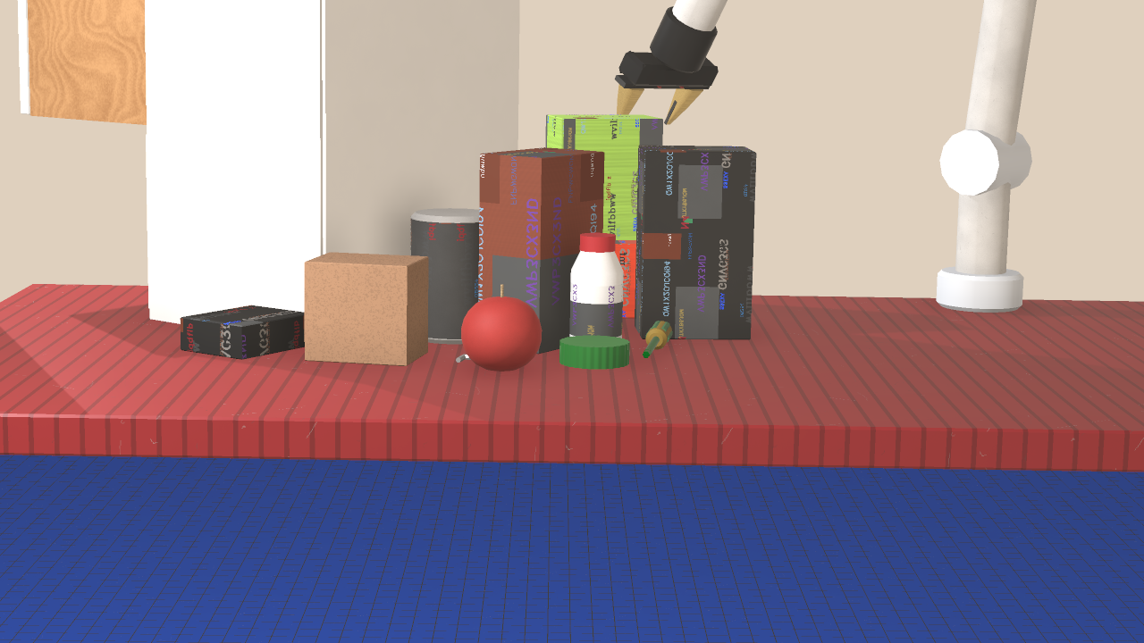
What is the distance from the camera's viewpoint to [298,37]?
5.548ft

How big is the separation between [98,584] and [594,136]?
88.90 inches

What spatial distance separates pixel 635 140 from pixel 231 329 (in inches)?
18.79

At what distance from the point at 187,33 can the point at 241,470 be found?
3.122m

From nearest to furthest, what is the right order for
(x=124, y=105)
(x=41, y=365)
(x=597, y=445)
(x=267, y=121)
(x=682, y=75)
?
(x=597, y=445), (x=41, y=365), (x=267, y=121), (x=124, y=105), (x=682, y=75)

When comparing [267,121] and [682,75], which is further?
[682,75]

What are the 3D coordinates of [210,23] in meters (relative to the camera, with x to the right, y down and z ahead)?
(-0.312, -0.257, 1.754)

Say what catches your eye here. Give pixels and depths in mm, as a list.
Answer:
- box (365, 308): 1637 mm
- cap (594, 352): 1639 mm

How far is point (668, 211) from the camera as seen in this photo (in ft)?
5.799

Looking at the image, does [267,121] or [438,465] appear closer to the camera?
[267,121]

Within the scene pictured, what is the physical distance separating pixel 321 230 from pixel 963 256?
2.153ft

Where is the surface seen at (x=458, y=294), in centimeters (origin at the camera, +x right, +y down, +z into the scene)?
(-9.6, -2.3, 173.4)

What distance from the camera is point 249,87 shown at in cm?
173.4

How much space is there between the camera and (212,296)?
1793 millimetres

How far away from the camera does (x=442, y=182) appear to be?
71.42 inches

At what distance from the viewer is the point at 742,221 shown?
1.773 metres

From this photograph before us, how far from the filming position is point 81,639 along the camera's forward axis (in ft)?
11.642

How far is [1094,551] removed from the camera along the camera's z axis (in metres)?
4.226
